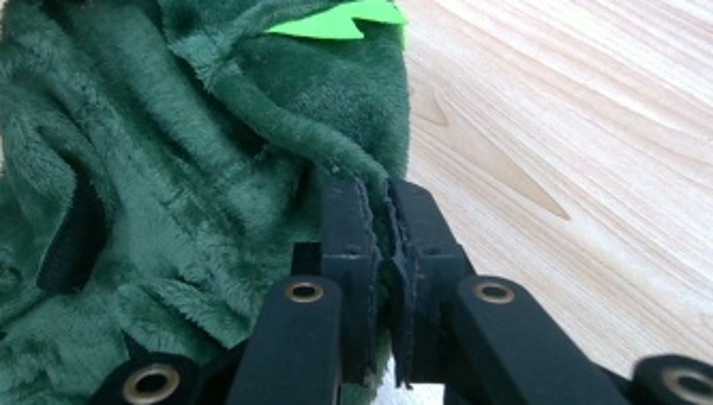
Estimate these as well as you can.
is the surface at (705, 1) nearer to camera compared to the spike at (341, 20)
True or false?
False

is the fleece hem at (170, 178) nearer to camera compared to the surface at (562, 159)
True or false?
True

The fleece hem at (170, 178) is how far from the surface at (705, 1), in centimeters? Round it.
32 centimeters

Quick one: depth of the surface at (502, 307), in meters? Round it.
0.07 meters

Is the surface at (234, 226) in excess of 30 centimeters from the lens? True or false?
False

